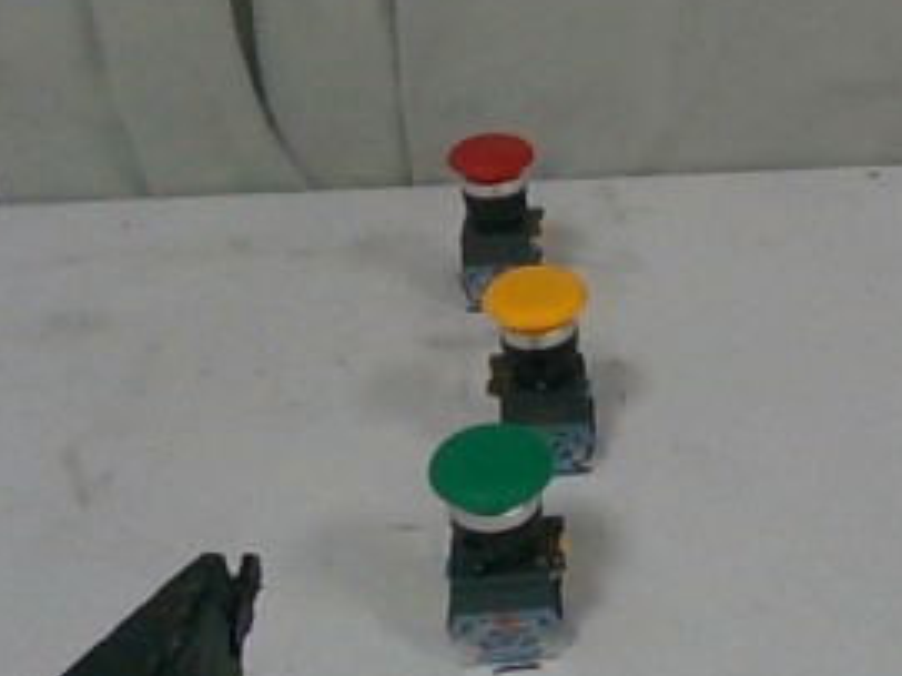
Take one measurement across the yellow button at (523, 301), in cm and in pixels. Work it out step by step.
Physical size: about 3.6 cm
Edge pixels: (484, 301), (584, 301)
Size in pixels = 584 - 484 = 100 px
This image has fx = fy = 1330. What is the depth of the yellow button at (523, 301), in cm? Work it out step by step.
Distance from the camera = focal length * physical size / size in pixels = 1330 * 3.6 / 100 = 47.9 cm
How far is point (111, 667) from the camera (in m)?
0.084
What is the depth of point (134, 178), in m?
0.705
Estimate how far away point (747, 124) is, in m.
0.702
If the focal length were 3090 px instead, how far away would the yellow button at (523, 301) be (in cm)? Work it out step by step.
Distance from the camera = focal length * physical size / size in pixels = 3090 * 3.6 / 100 = 111.2 cm
